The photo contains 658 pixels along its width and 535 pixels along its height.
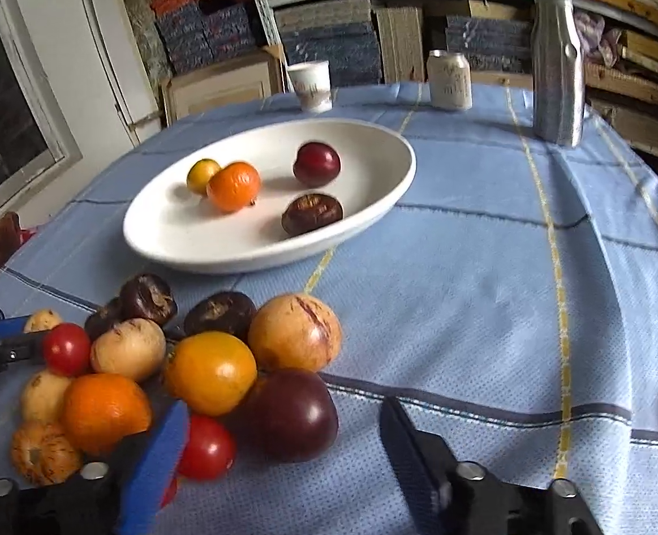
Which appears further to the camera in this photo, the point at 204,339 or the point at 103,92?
the point at 103,92

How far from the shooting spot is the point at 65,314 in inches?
9.63

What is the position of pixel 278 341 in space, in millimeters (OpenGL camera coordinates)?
(-22, -32, -149)

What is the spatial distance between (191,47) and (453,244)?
5.742ft

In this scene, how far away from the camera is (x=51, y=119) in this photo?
103.9 centimetres

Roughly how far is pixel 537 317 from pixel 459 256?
68 millimetres

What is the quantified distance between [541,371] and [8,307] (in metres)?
0.497

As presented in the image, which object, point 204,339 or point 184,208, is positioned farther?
point 184,208

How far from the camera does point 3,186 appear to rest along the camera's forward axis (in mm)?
898

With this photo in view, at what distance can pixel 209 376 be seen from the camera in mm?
129

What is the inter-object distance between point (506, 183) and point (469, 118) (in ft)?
0.667

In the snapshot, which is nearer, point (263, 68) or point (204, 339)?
point (204, 339)

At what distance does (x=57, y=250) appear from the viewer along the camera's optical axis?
35.0 cm

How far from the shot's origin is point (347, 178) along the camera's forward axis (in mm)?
312

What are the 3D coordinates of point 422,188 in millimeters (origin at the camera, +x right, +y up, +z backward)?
(83, 70, -295)

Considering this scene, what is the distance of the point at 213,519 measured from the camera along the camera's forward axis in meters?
0.111

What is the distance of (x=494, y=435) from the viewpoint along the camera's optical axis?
12.6cm

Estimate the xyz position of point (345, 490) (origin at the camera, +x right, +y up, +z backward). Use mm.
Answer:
(9, -89, -120)

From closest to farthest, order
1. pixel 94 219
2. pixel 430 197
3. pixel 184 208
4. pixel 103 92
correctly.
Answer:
pixel 430 197 → pixel 184 208 → pixel 94 219 → pixel 103 92

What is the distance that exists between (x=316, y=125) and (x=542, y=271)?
280 mm

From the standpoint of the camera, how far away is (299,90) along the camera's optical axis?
533mm

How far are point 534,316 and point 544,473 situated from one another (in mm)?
93

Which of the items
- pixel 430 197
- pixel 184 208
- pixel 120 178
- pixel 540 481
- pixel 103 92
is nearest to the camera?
pixel 540 481
